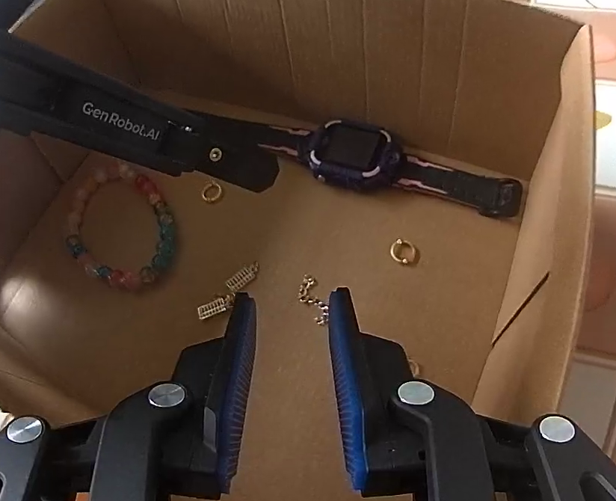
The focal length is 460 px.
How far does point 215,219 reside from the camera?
262 mm

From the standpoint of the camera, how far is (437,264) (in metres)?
0.231

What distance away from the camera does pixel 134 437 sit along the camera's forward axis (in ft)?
0.224

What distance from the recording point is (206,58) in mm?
273

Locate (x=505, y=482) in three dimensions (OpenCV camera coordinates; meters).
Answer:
(0.036, 0.043, 0.071)

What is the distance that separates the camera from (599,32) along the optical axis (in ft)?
0.934

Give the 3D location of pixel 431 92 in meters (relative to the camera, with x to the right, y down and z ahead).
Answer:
(0.065, -0.081, 0.224)

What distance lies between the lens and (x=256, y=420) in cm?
20.6

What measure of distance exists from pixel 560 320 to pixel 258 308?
0.512 feet

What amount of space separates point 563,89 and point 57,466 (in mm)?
216

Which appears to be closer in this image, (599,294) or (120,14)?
(599,294)

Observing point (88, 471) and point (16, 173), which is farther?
point (16, 173)

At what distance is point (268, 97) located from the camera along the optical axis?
0.282 metres

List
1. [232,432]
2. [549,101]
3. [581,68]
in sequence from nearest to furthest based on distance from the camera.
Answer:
1. [232,432]
2. [581,68]
3. [549,101]

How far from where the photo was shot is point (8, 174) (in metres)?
0.245

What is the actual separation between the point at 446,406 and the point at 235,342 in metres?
0.047

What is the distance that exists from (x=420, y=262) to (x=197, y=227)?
4.94 inches

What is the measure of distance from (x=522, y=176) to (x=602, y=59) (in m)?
0.141

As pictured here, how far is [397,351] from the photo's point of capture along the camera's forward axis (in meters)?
0.100

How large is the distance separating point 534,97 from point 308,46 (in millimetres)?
123

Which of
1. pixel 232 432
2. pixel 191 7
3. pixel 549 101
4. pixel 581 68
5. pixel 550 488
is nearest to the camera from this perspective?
pixel 550 488

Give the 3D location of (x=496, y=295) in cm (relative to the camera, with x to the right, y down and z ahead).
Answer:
(9.5, 2.4, 21.8)

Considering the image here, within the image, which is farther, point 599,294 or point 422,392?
point 599,294
